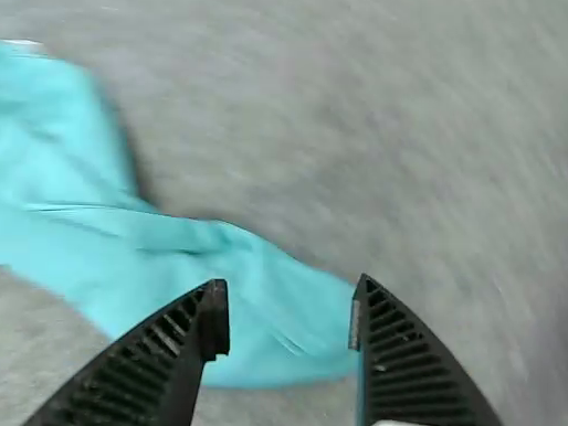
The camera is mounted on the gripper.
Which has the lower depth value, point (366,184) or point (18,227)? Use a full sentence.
Measured from the camera, the closer of point (366,184) and point (18,227) is point (18,227).
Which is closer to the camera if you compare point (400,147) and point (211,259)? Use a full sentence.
From the camera's viewpoint, the closer of point (400,147) and point (211,259) is point (211,259).
